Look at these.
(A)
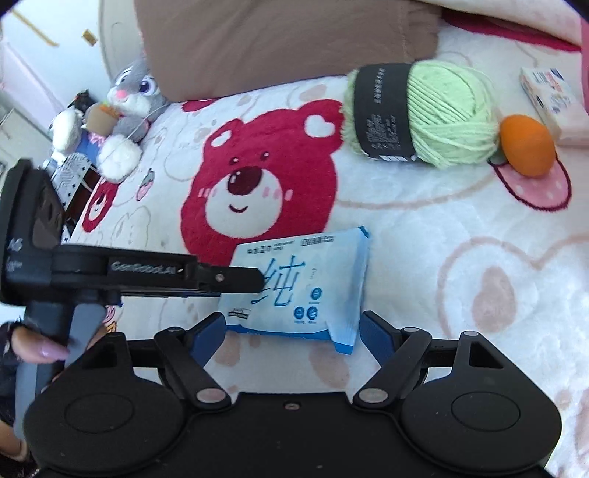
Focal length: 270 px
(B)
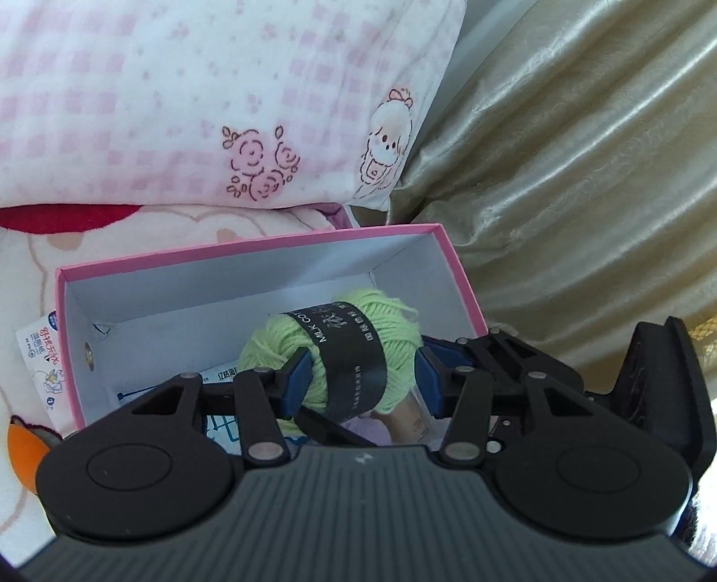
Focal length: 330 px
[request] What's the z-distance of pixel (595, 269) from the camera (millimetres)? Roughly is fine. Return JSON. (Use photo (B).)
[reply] {"answer_mm": 461}
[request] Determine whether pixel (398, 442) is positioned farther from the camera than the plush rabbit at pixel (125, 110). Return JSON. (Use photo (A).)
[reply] {"answer": false}
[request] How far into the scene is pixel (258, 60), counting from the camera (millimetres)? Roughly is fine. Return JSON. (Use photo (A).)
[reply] {"answer_mm": 317}
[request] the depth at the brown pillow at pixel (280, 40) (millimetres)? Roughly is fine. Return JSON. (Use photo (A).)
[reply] {"answer_mm": 276}
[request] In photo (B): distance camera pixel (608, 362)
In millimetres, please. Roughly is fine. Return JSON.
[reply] {"answer_mm": 431}
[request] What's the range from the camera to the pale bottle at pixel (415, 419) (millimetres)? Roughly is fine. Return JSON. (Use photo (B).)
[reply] {"answer_mm": 286}
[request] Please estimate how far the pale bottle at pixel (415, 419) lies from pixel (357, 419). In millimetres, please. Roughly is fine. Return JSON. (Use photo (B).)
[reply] {"answer_mm": 64}
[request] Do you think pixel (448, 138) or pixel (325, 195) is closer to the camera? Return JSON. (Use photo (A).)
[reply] {"answer": "pixel (448, 138)"}
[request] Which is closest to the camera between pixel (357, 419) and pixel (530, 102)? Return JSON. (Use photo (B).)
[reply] {"answer": "pixel (357, 419)"}
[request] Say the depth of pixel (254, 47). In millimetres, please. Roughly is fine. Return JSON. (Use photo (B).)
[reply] {"answer_mm": 214}
